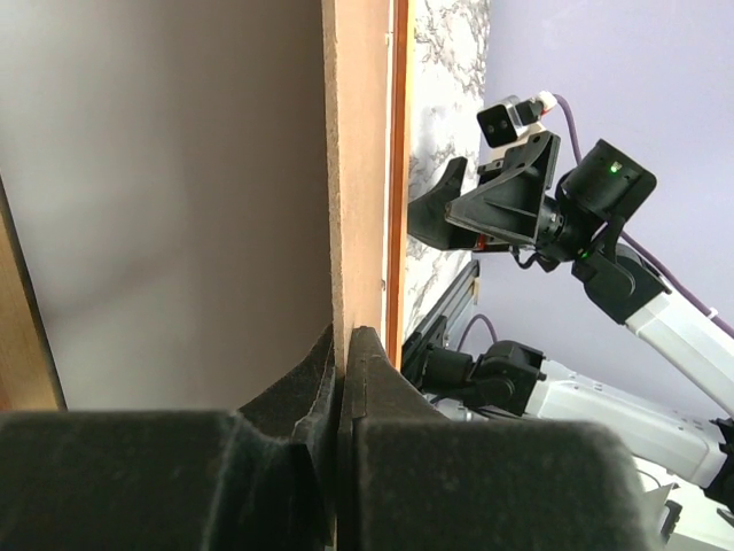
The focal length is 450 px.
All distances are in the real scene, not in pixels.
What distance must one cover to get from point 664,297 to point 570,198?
5.35 inches

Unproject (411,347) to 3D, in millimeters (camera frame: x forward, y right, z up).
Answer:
(570, 52, -84)

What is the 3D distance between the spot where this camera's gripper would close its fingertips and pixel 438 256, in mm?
477

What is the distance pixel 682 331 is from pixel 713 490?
0.174 meters

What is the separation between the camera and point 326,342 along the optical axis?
0.125 m

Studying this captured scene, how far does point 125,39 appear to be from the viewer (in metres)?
0.168

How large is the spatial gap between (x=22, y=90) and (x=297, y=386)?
13.6 cm

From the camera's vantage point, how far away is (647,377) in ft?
2.606

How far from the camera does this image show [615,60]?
63.7cm

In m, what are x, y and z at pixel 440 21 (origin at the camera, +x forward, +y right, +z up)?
(0.471, 0.075, 0.274)

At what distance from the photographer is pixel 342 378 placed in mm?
102

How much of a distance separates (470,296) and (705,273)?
0.365m

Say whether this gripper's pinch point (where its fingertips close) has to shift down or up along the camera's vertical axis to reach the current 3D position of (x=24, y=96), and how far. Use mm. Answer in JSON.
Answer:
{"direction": "up", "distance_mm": 78}

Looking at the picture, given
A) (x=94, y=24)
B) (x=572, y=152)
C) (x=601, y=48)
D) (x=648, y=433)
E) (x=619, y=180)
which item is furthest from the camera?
(x=572, y=152)

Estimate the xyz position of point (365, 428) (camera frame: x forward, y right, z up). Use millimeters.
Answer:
(35, 0, -11)

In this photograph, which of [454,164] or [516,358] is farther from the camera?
[516,358]

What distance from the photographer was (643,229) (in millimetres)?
701

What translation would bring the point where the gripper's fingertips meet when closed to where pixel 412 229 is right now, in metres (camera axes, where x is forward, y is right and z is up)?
(0.303, 0.049, 0.071)

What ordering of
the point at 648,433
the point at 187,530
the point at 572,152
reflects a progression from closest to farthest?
the point at 187,530 < the point at 648,433 < the point at 572,152

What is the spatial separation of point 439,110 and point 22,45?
43.9 centimetres

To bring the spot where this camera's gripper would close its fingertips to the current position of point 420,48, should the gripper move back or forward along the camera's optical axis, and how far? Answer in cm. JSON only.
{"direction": "forward", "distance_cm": 28.2}

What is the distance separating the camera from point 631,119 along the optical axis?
2.153 ft

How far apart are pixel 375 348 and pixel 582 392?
465mm

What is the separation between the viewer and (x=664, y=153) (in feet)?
2.144

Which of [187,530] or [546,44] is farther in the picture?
[546,44]

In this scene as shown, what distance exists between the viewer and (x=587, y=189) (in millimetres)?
438

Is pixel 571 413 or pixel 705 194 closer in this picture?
pixel 571 413
